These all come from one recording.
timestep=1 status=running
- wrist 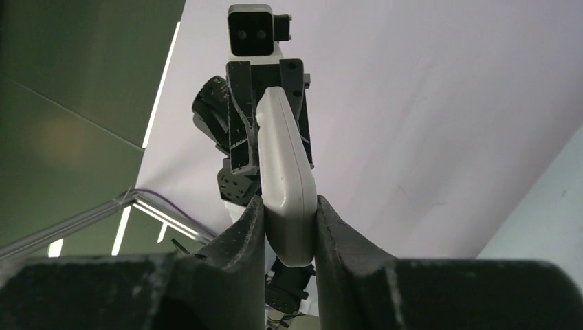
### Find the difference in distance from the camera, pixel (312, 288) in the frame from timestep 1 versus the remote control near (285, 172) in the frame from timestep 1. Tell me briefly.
39.6 centimeters, approximately.

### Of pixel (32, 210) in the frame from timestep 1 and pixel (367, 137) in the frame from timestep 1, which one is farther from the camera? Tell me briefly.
Probably pixel (32, 210) in the frame from timestep 1.

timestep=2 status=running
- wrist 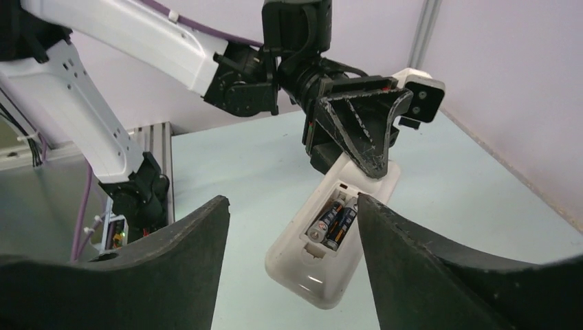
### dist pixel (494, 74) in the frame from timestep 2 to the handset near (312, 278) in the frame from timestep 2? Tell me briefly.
That's roughly 71.4 centimeters.

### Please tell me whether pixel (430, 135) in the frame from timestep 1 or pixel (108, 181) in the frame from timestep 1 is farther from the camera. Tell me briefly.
Pixel (108, 181) in the frame from timestep 1 sits farther back.

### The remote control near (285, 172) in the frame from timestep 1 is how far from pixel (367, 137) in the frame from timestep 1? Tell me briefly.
Looks like 64.7 centimeters.

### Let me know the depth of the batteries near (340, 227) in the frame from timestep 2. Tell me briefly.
I'd estimate 17.9 centimeters.

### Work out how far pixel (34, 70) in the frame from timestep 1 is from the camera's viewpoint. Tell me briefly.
It's 119.9 centimeters away.

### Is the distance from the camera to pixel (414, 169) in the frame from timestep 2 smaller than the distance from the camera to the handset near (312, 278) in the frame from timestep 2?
no

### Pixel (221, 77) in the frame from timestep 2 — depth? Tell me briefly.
Its depth is about 31.5 centimeters.

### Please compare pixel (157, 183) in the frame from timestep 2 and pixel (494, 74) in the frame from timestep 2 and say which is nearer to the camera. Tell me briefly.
That's pixel (157, 183) in the frame from timestep 2.

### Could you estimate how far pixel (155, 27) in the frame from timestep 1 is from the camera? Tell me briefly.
100.6 centimeters.

